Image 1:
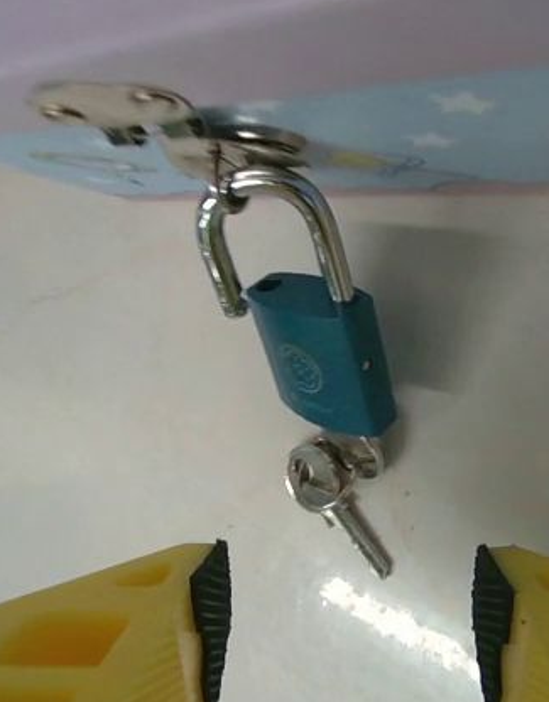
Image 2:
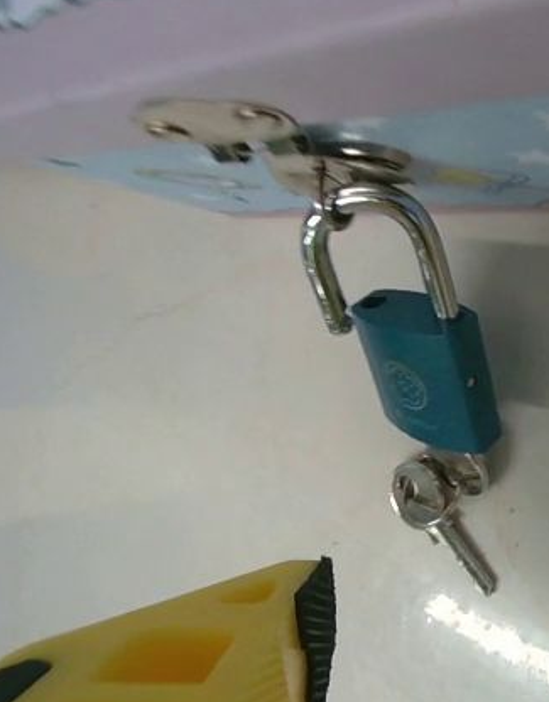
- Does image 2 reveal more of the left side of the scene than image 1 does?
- Yes.
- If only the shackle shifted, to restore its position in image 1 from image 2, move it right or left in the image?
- Left.
